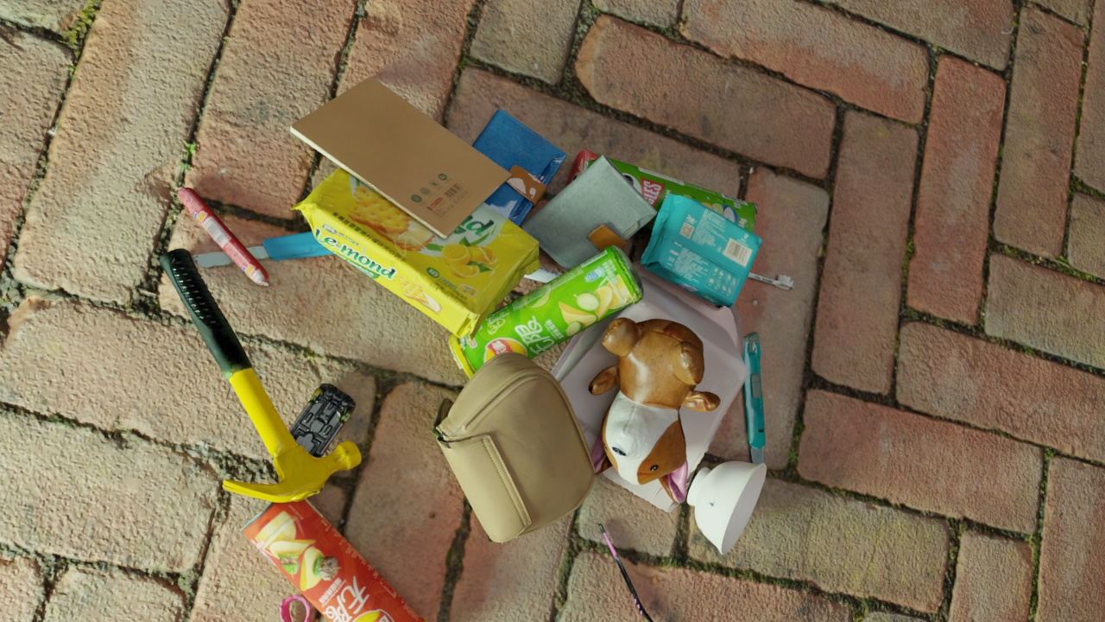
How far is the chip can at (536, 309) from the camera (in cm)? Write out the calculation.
Opposite edges: (458, 367), (634, 268)
Physical span across the line of sight ~ 22.6 cm
Span in pixels = sqrt((634 - 458)**2 + (367 - 268)**2) = 202 px
Focal length ~ 790 px
Distance = focal length * physical span / span in pixels = 790 * 22.6 / 202 = 88.4 cm
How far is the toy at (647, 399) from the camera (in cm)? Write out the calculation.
Opposite edges: (672, 321), (674, 502)
Physical span across the line of sight ~ 19.8 cm
Span in pixels = sqrt((674 - 672)**2 + (502 - 321)**2) = 181 px
Distance = focal length * physical span / span in pixels = 790 * 19.8 / 181 = 86.4 cm
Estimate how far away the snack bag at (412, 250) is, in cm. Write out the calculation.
Opposite edges: (328, 176), (507, 296)
Physical span across the line of sight ~ 23.8 cm
Span in pixels = sqrt((507 - 328)**2 + (296 - 176)**2) = 216 px
Distance = focal length * physical span / span in pixels = 790 * 23.8 / 216 = 87.0 cm
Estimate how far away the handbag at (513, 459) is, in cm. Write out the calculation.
Opposite edges: (479, 368), (560, 519)
Physical span across the line of sight ~ 18.7 cm
Span in pixels = sqrt((560 - 479)**2 + (519 - 368)**2) = 171 px
Distance = focal length * physical span / span in pixels = 790 * 18.7 / 171 = 86.4 cm
